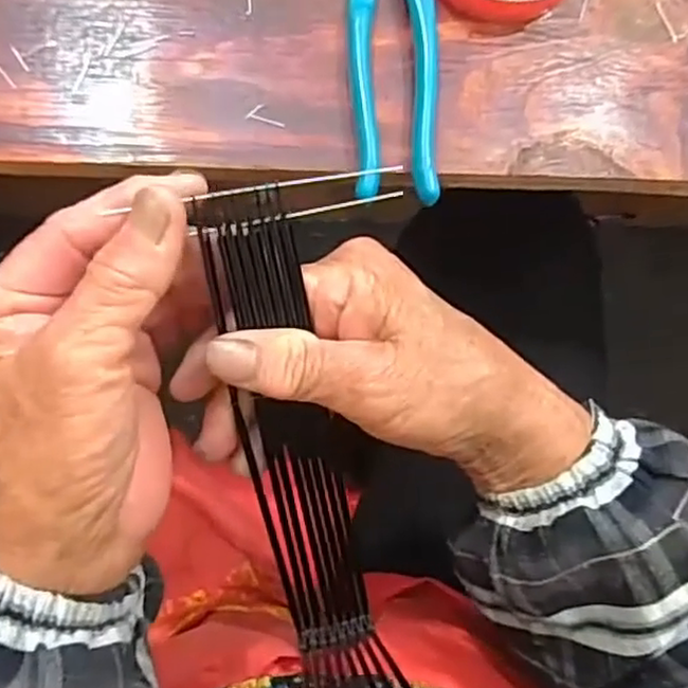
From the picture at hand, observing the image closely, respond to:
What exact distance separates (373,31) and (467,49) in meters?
0.045

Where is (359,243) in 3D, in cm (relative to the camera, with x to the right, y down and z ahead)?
(0.5, -3.6, 25.4)

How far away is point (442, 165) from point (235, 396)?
5.70 inches

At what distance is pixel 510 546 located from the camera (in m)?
0.277

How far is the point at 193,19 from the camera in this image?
330 mm

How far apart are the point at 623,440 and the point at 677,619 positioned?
6.6cm

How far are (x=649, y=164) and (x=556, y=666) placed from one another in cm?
22.9

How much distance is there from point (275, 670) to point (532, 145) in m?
0.273

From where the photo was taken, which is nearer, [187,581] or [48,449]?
[48,449]

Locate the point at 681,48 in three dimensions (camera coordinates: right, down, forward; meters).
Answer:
(0.162, -0.142, 0.350)

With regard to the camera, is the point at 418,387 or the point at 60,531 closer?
the point at 60,531

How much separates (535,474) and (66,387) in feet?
0.561

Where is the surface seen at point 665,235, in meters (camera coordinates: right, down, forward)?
(0.515, -0.173, 1.160)

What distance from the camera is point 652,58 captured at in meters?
0.350

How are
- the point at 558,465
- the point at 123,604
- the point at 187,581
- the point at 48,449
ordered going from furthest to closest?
1. the point at 187,581
2. the point at 558,465
3. the point at 123,604
4. the point at 48,449

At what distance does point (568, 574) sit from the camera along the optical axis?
267 mm

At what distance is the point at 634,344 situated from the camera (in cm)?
118.7

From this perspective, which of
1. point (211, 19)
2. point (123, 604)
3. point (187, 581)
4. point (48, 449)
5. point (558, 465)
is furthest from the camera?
point (187, 581)

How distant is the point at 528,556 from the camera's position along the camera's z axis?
0.272m

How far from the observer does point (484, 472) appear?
27.9cm

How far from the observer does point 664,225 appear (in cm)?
115.5

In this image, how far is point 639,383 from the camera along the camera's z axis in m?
1.182

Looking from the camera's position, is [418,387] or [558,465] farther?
[558,465]
